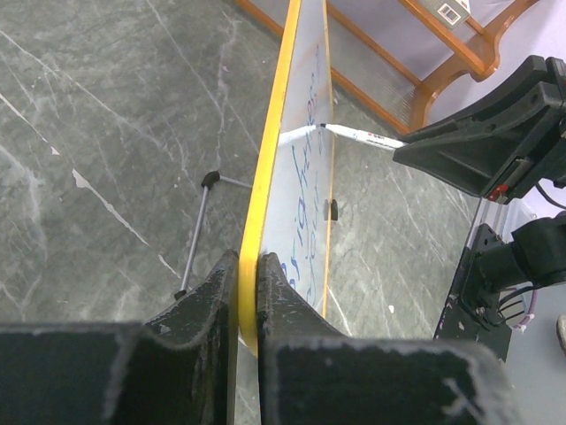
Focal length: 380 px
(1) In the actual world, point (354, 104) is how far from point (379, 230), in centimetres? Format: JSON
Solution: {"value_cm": 23.0}
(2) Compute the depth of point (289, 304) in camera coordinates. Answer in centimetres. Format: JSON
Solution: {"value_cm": 9.1}
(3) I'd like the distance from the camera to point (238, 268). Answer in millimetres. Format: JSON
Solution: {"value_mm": 121}
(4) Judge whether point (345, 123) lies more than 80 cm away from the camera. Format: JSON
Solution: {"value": false}
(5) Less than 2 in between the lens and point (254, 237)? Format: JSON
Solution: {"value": false}
